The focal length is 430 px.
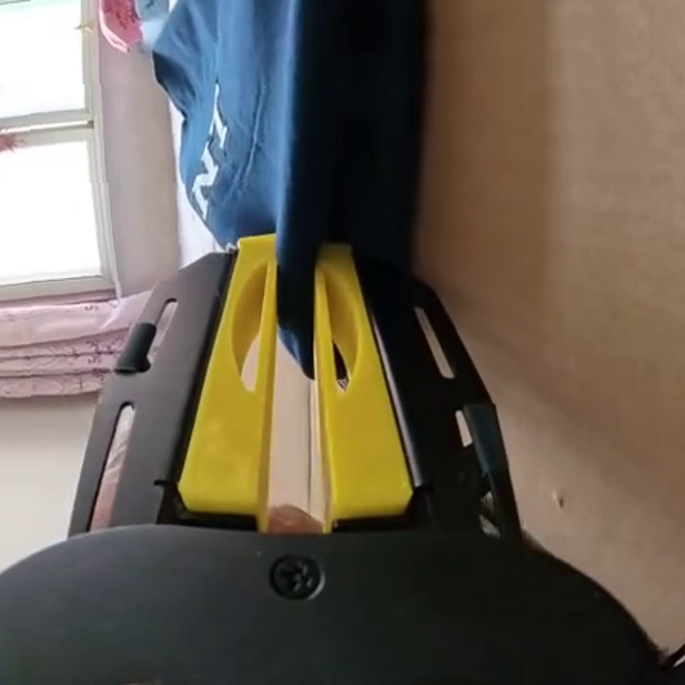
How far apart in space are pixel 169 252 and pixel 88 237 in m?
0.75

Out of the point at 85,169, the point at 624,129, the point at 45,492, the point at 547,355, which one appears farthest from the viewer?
the point at 85,169

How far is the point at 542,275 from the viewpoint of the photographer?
0.451 feet

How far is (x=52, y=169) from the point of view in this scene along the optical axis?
262.8 centimetres

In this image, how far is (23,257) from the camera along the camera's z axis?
111.29 inches

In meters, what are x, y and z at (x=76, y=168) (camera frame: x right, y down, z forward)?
(-2.039, -1.262, 2.687)

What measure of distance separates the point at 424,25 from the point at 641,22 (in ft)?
0.32

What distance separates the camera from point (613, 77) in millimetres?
89

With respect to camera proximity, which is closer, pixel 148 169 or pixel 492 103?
pixel 492 103

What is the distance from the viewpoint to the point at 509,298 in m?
0.15

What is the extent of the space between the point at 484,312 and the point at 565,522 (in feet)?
0.29

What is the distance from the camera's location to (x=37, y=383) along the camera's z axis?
283.8cm

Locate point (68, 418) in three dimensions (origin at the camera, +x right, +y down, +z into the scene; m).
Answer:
(-1.974, 0.649, 2.785)

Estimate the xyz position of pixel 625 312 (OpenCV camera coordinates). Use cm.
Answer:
(8.2, -0.5, 11.2)

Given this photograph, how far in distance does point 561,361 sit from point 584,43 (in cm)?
10.0

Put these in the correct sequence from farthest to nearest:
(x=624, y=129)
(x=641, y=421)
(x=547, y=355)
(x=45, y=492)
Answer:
(x=45, y=492), (x=547, y=355), (x=641, y=421), (x=624, y=129)

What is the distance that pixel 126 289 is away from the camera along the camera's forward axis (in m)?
2.97

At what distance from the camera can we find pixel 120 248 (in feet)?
9.31

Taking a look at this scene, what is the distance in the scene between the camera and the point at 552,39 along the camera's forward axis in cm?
10.0

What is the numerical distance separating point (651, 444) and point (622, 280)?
49mm

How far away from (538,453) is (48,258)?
12.209ft

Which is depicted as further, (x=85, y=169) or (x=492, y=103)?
(x=85, y=169)

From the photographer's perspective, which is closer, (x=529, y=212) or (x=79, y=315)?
(x=529, y=212)
